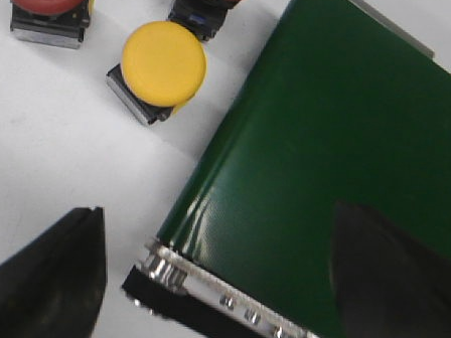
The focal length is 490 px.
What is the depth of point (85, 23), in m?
0.249
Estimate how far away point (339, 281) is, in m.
0.115
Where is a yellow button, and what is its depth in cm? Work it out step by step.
Location: (162, 59)
Edge pixels: (163, 21), (163, 106)
Size in pixels = 106 − 21 = 85 px
Physical size ≈ 3.8 cm
Distance from the camera = focal length × physical size ÷ size in pixels = 490 × 3.8 ÷ 85 = 21.9 cm
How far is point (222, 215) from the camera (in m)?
0.224
